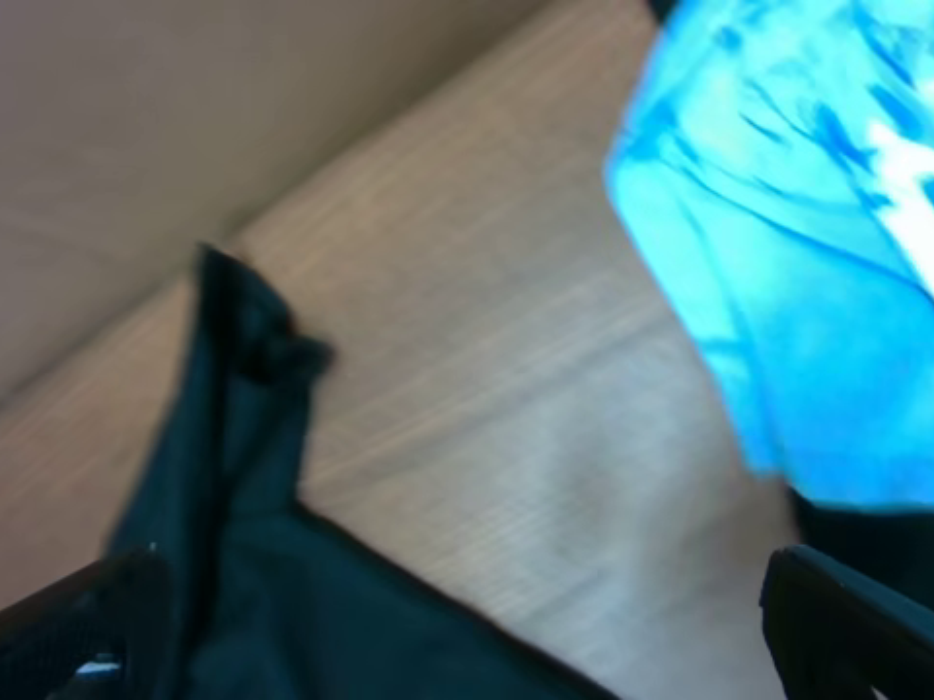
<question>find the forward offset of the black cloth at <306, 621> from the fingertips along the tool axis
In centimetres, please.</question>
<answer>That'd be 16.2 centimetres.</answer>
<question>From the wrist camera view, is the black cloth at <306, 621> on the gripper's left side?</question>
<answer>yes</answer>
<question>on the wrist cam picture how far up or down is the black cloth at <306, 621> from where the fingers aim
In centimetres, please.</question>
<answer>Jog 19.0 centimetres down.</answer>
